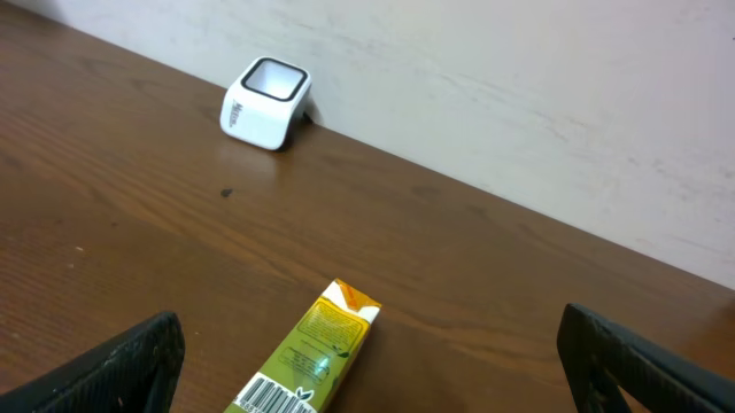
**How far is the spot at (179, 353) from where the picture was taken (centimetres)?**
9.3 centimetres

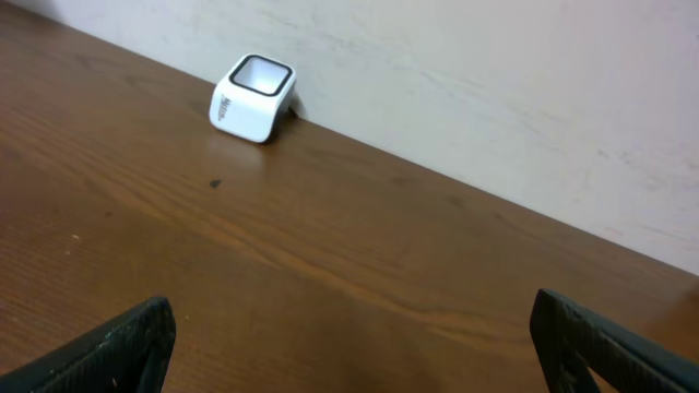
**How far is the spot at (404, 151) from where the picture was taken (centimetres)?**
60.5 centimetres

